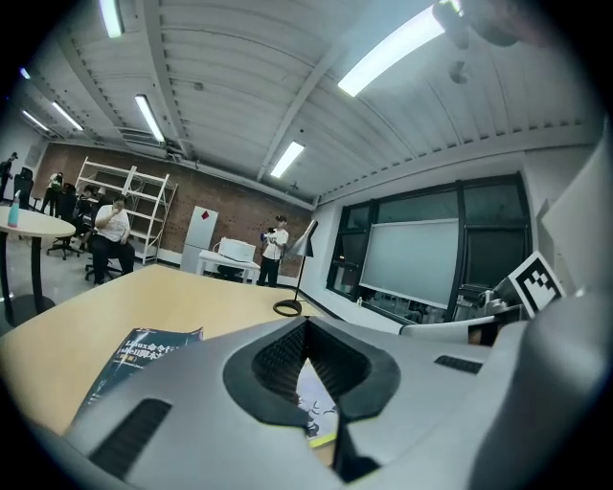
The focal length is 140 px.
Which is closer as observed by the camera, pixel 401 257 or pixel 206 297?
pixel 206 297

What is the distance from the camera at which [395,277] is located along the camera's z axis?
2106mm

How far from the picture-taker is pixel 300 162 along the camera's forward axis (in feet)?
8.895

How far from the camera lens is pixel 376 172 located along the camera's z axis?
2379 millimetres

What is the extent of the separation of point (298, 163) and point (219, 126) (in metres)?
1.659

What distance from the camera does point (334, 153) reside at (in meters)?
2.209

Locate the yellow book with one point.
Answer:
[316,407]

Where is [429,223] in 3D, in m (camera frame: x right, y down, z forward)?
(1.885, -0.335, 1.781)

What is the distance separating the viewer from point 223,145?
2442 mm

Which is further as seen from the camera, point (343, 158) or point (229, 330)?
point (343, 158)

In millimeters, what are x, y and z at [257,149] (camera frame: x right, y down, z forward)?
(-946, -1900, 2479)

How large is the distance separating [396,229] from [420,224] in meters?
0.426

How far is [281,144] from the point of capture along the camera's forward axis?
2.252m

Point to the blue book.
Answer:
(145, 359)

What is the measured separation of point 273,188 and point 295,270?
2481mm

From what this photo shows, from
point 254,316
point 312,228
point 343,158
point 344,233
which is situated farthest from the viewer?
point 344,233

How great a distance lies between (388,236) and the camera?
2.389 m

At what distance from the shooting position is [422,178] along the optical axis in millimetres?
1729

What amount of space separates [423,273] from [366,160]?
2.015 meters
